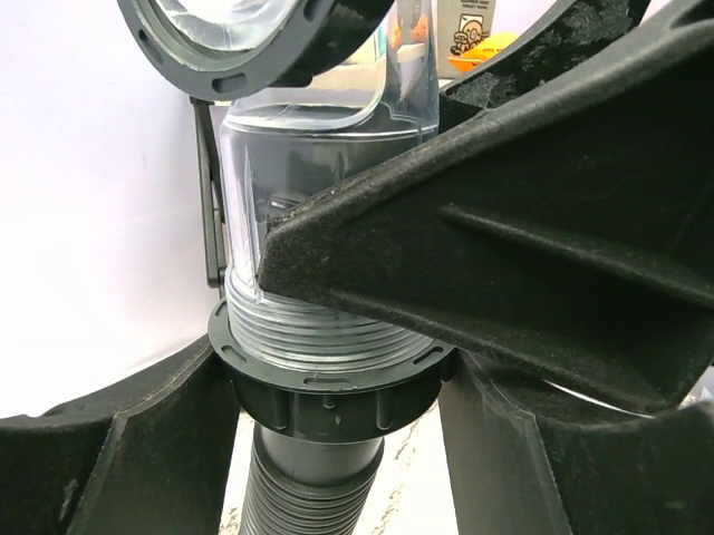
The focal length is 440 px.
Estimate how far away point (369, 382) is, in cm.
9.8
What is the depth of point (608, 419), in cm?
6.5
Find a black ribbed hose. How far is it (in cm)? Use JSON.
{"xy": [308, 487], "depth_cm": 12.4}
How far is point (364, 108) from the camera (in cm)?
8.6
